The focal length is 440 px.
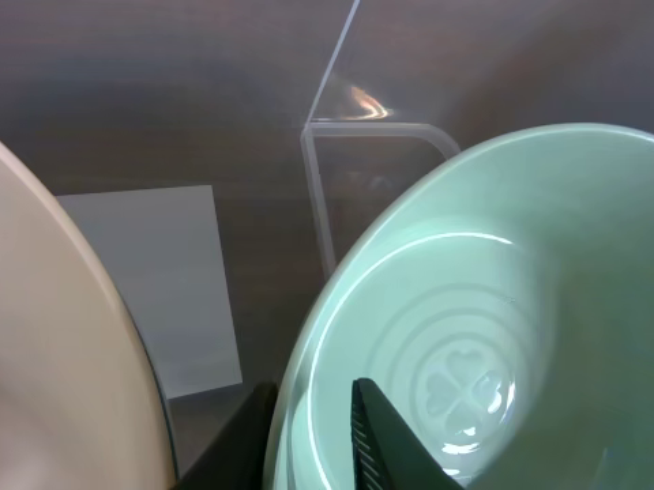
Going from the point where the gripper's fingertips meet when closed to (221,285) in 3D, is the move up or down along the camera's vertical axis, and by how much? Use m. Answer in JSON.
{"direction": "up", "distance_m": 0.019}

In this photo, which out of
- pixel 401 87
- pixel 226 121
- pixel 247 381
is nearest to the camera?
pixel 247 381

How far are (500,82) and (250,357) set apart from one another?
7.61 inches

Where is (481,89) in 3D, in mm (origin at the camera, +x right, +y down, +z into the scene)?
(81, -82, 232)

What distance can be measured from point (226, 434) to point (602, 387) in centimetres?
13.0

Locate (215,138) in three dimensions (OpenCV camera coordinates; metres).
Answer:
(-0.044, -0.042, 0.175)

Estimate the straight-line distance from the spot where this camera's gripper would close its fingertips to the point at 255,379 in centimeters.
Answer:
6.7

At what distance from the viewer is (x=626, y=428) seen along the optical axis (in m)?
0.140

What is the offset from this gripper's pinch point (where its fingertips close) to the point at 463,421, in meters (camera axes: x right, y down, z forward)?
(0.045, 0.022, 0.044)

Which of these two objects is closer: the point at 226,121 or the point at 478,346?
the point at 478,346

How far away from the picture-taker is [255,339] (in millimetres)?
160

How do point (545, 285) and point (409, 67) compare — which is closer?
point (545, 285)

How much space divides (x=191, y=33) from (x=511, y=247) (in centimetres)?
15.1

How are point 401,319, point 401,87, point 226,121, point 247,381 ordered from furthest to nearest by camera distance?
point 401,87 > point 226,121 > point 247,381 > point 401,319

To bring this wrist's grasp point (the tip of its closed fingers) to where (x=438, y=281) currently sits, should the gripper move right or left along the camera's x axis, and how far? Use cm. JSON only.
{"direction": "right", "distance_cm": 3.6}

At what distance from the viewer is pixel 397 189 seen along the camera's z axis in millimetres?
198

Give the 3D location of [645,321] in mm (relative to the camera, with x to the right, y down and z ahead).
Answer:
(98, 24, 136)

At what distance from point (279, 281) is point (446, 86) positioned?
0.133 meters

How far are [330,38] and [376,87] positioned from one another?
0.103 ft

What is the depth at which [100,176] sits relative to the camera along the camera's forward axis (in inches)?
6.14

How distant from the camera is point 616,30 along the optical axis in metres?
0.288

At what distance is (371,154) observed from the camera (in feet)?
0.647

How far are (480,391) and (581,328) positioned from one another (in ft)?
0.130

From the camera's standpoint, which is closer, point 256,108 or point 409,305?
point 409,305

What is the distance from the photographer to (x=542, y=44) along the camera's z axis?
0.259m

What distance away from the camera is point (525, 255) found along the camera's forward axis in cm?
14.0

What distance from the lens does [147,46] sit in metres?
0.174
